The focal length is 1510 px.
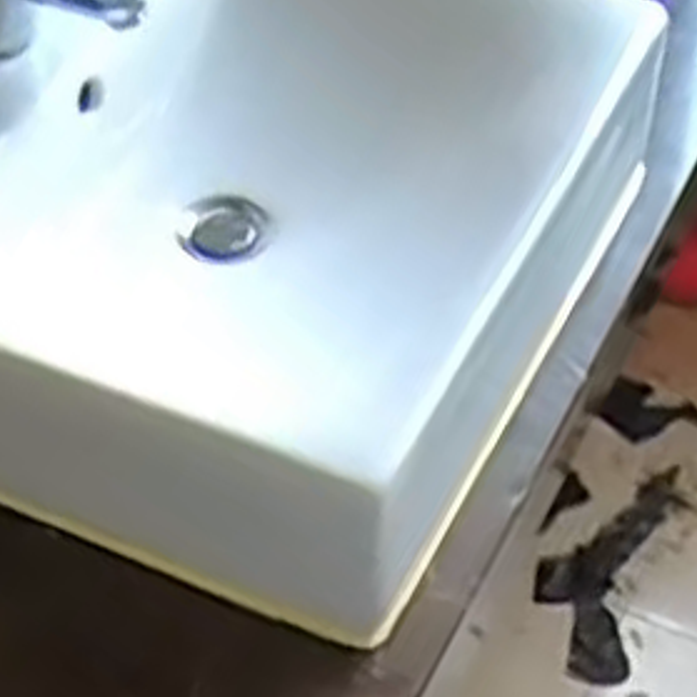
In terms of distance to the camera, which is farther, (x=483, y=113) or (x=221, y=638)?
(x=483, y=113)

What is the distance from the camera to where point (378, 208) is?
1.049 m

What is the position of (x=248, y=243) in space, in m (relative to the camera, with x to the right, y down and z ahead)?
(-0.067, -0.070, 1.040)

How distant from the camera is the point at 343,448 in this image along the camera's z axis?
40.98 inches

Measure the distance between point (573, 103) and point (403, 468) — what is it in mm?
273

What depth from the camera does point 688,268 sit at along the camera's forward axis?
72.34 inches

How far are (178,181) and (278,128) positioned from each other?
75mm

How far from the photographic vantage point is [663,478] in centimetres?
173.7

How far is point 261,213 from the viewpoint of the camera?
1040 millimetres

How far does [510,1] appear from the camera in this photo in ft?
3.356

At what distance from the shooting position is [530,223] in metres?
1.055

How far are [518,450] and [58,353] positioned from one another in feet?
1.039

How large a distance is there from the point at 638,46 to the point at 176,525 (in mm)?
458

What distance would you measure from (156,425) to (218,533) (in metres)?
0.078

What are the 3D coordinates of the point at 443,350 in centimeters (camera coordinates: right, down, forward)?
(6.6, 0.2, 105.7)

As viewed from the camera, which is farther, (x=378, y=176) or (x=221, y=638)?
(x=378, y=176)

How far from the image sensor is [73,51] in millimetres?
1001

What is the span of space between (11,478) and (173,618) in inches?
4.94

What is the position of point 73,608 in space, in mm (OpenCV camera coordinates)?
(-159, 150, 876)

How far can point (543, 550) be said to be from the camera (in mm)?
1645
